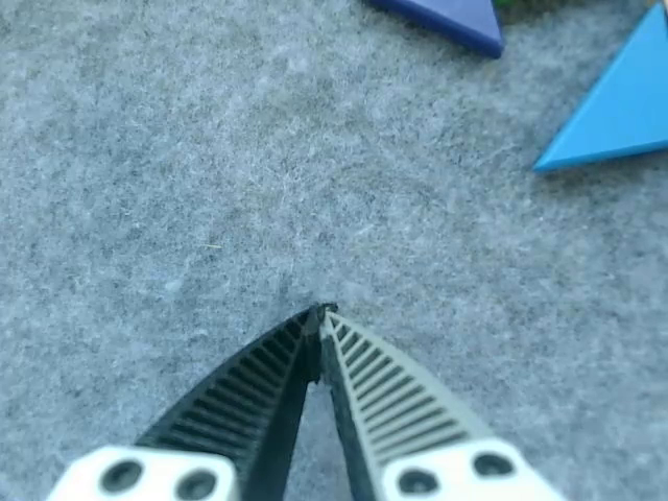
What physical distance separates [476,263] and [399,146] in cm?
4.0

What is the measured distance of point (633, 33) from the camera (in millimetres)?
116

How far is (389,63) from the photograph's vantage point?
0.455 ft

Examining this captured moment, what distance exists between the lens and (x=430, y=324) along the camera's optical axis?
0.13 meters

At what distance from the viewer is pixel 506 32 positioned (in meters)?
0.13

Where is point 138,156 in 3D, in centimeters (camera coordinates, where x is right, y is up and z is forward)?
(-6.5, 3.1, 15.6)

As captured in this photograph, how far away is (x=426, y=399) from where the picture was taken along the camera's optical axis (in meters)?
0.09

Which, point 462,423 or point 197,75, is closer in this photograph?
point 462,423

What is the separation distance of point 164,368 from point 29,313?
0.06 metres

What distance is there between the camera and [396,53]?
13.8 cm

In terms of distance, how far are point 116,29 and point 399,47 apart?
0.10 m

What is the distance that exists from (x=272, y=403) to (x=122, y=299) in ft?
0.27

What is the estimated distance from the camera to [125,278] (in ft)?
0.51

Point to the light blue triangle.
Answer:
(616, 104)

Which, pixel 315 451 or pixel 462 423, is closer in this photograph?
pixel 462 423

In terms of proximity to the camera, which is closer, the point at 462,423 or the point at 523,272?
the point at 462,423

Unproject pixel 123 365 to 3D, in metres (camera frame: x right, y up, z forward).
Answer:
(-0.067, -0.037, 0.152)

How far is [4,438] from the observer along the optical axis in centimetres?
16.0
